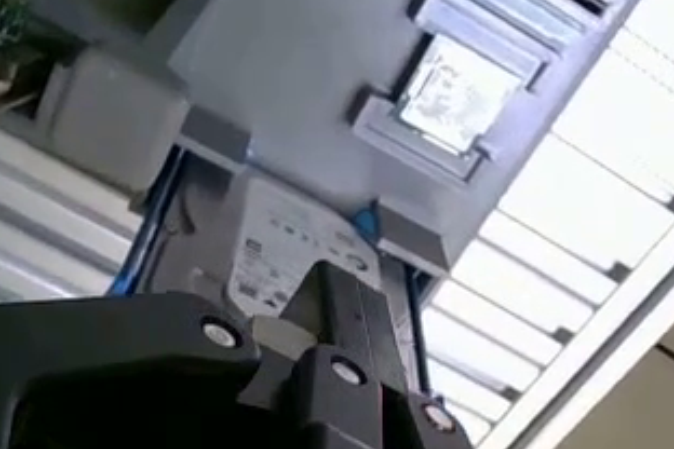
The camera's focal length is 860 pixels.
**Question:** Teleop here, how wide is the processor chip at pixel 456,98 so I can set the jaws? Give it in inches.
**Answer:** 1.4

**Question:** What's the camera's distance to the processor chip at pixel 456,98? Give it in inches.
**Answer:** 13.0

